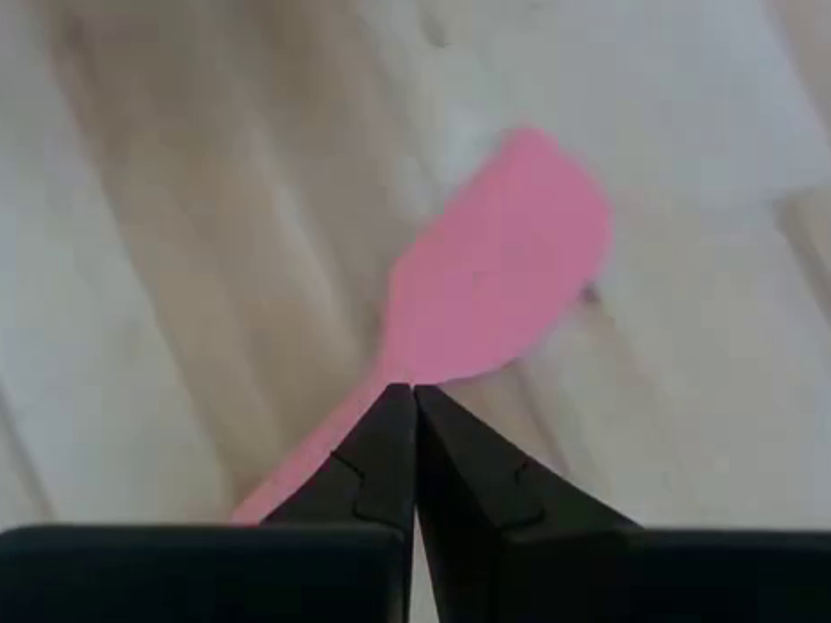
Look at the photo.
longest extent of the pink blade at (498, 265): 68 mm.
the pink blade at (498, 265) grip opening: 39 mm.
